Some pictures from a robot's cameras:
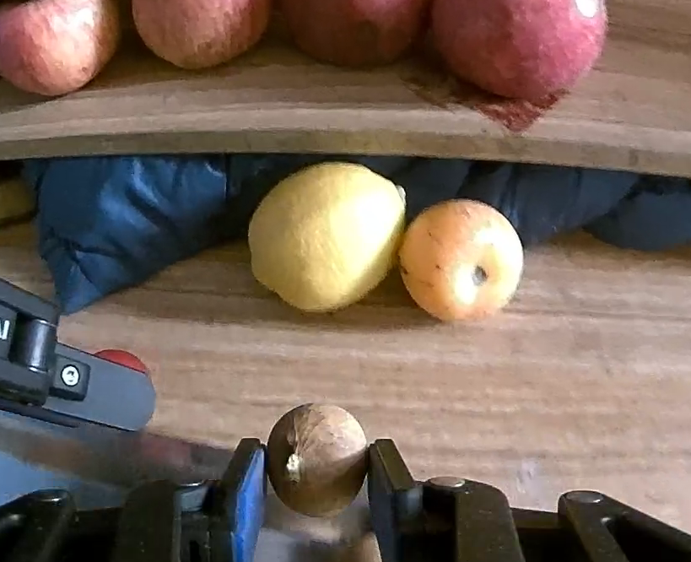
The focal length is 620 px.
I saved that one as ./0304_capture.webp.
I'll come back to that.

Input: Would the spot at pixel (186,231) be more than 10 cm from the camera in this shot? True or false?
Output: true
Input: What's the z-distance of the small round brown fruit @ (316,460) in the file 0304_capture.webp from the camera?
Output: about 13.2 cm
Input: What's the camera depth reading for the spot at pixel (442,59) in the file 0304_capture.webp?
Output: about 23.9 cm
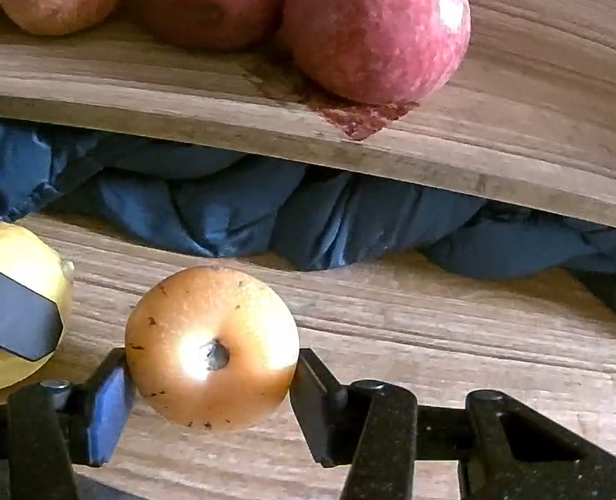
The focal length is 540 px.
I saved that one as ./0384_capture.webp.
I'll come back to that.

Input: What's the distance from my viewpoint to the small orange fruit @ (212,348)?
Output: about 12.5 cm
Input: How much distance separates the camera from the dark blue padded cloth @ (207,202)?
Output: about 21.7 cm
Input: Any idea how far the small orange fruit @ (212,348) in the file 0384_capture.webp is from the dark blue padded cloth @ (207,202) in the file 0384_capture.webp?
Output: about 10.2 cm
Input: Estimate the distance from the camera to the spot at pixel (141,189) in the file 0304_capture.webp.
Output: about 26.0 cm
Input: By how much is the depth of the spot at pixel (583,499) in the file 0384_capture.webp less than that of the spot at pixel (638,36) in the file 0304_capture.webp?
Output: 21.0 cm
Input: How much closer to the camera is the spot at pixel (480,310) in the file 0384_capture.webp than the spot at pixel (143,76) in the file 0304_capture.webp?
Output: 4.7 cm
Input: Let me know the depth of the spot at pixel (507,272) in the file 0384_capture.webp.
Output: about 23.3 cm
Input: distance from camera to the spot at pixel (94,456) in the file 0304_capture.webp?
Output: about 20.7 cm
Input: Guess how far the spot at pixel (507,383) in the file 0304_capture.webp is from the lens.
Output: about 23.0 cm
